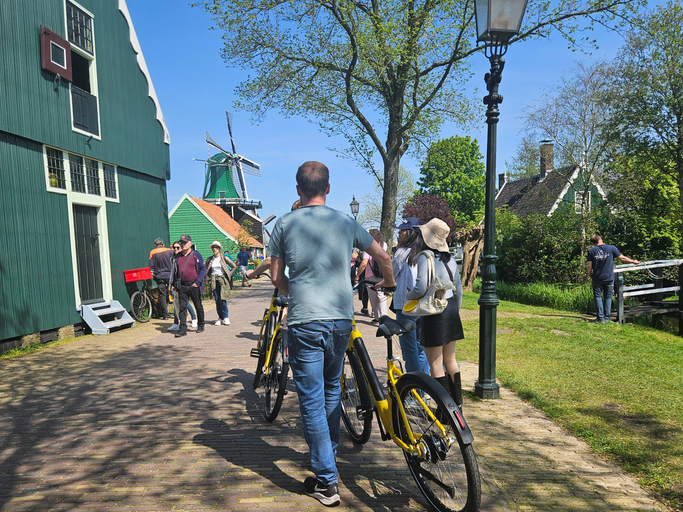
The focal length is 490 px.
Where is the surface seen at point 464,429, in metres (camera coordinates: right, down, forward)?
(0.65, 0.91, 2.60)

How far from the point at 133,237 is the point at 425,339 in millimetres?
10477

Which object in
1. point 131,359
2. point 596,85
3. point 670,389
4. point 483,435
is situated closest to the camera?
point 483,435

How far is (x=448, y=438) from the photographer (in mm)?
2737

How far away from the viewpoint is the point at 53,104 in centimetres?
949

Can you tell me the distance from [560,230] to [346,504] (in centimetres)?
1752

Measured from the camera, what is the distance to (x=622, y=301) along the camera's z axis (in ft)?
34.3

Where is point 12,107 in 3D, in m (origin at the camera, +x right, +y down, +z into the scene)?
(-5.64, -2.54, 8.44)

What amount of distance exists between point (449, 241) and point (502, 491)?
23892mm

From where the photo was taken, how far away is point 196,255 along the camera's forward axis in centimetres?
947

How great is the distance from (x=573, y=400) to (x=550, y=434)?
1080 millimetres

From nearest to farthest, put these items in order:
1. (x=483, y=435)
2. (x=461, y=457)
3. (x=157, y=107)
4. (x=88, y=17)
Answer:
(x=461, y=457) → (x=483, y=435) → (x=88, y=17) → (x=157, y=107)

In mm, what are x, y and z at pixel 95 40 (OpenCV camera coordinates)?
(-5584, -4891, 11182)

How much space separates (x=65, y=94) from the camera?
9.84 m

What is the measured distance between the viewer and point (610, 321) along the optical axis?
10655mm

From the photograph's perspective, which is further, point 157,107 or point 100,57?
point 157,107

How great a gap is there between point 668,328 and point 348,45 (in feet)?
42.3

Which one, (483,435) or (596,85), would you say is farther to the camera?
(596,85)

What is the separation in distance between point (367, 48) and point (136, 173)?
799 cm

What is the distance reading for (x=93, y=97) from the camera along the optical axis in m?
10.9

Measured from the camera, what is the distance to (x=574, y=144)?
68.5 feet

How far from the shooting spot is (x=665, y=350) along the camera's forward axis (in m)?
7.64

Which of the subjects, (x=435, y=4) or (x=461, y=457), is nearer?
(x=461, y=457)
